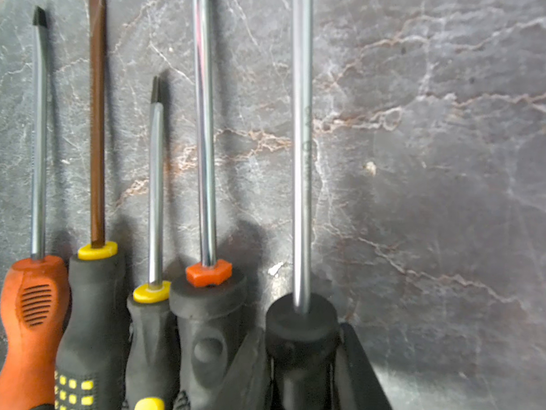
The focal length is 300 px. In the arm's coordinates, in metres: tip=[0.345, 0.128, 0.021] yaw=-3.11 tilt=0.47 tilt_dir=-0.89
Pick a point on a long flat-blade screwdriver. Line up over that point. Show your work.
Long flat-blade screwdriver: at (34, 296)
Spot straight below the gripper: (300, 350)
Error right in the picture ≈ -0.116 m
Error up in the picture ≈ 0.002 m
Picture right, in the arm's axes = (cos(yaw), sin(yaw)) = (cos(-3.11), sin(-3.11)) = (-1.000, -0.032)
Picture up, in the arm's axes = (-sin(yaw), cos(yaw)) = (0.032, -1.000)
Move = error right · picture right + error up · picture up = -0.116 · (-1.000, -0.032) + 0.002 · (0.032, -1.000) = (0.116, 0.002) m
Goal = tip + move = (0.345, 0.128) + (0.116, 0.002) = (0.461, 0.130) m
Length of the move = √(0.116² + 0.002²) = 0.116 m
Lined up to begin with (within 0.02 m)? 0.116 ≥ 0.02, so no
